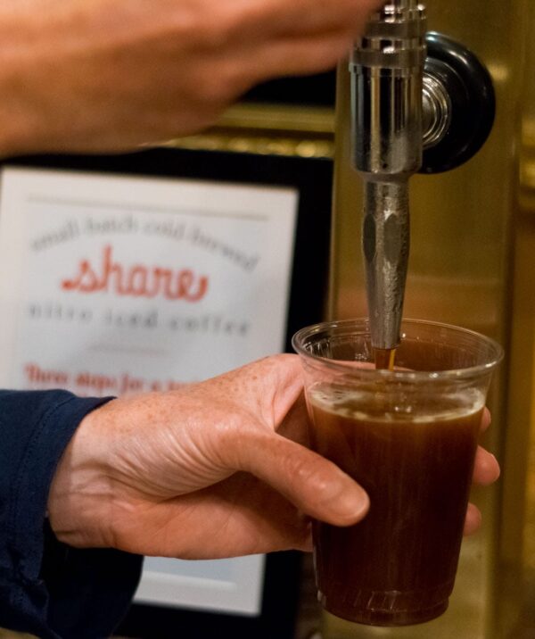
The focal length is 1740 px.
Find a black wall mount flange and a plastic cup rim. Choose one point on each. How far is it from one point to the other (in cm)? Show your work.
Black wall mount flange: at (460, 101), depth ≈ 81.3 cm
Plastic cup rim: at (397, 373), depth ≈ 73.0 cm
Offset across the image ≈ 13.0 cm
Depth offset = 81.3 - 73.0 = 8.3 cm
Straight-line distance = √(offset across the image² + depth offset²) = √(13.0² + 8.3²) = 15.4 cm
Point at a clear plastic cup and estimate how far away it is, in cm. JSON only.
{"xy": [397, 461], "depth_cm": 74.7}
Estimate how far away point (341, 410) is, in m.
0.750
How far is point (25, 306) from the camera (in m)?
1.140
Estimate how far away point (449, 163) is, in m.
0.830
